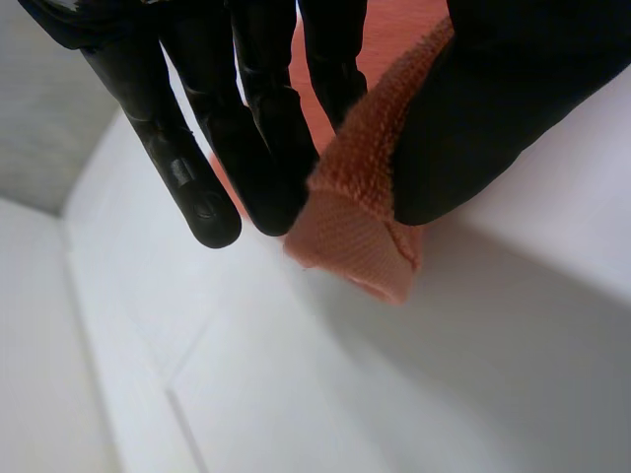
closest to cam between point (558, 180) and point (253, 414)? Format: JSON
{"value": "point (558, 180)"}
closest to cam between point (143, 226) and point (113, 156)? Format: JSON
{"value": "point (143, 226)"}
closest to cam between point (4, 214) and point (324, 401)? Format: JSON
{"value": "point (324, 401)"}
